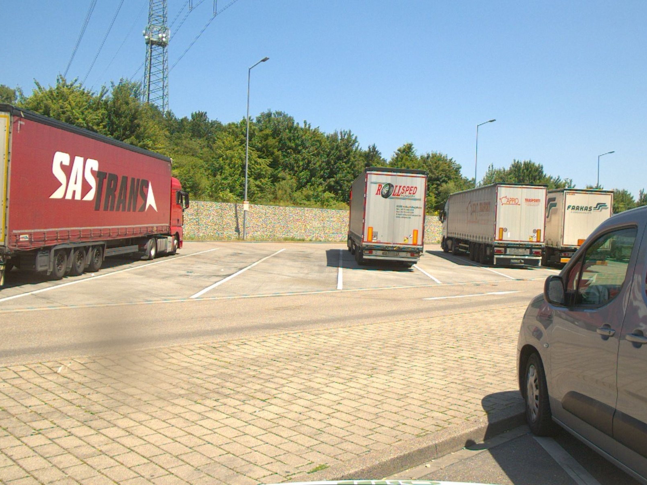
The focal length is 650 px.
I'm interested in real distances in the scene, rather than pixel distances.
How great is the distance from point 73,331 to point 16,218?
6545 millimetres

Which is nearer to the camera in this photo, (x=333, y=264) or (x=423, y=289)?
(x=423, y=289)

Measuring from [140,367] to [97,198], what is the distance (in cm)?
1444

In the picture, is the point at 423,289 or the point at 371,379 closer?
the point at 371,379

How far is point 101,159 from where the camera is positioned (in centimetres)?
2042

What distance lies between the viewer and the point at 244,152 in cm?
5281

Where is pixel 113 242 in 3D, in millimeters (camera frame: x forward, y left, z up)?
(23475, 7420, -1)

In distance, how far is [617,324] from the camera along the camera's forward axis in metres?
3.93

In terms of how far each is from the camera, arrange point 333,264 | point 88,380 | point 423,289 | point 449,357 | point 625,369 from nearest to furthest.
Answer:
point 625,369
point 88,380
point 449,357
point 423,289
point 333,264

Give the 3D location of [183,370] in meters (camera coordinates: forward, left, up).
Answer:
(6.68, 1.42, -1.24)

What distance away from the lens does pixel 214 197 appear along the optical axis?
5032cm

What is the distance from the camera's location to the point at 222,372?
22.0ft

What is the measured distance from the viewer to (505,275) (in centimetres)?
2742

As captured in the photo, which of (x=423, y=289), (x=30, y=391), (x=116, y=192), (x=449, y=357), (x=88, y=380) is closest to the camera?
(x=30, y=391)

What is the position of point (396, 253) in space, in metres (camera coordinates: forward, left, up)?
(26.86, -3.02, -0.44)

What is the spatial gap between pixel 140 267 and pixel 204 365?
55.6ft

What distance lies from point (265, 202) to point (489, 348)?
44675mm

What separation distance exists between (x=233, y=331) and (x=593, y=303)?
6.50 meters

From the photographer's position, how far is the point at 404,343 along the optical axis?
28.0 feet

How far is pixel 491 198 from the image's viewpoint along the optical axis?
32.4m

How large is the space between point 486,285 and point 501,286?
0.47 meters

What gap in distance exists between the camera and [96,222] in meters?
20.0

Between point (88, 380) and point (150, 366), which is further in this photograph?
point (150, 366)
